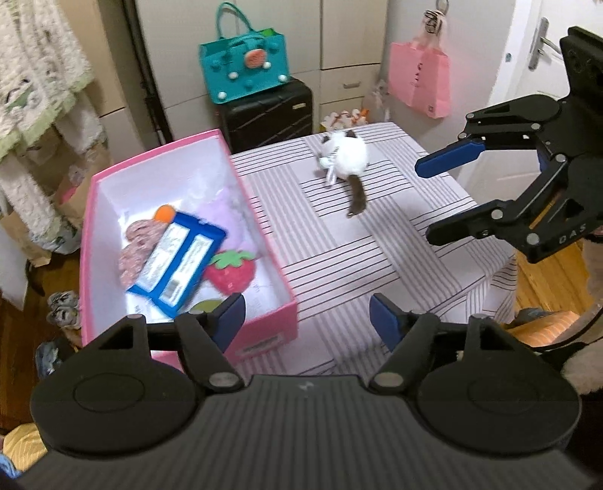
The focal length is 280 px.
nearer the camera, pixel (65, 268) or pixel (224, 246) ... pixel (224, 246)
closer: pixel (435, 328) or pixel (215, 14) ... pixel (435, 328)
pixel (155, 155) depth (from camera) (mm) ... 354
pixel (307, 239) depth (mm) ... 391
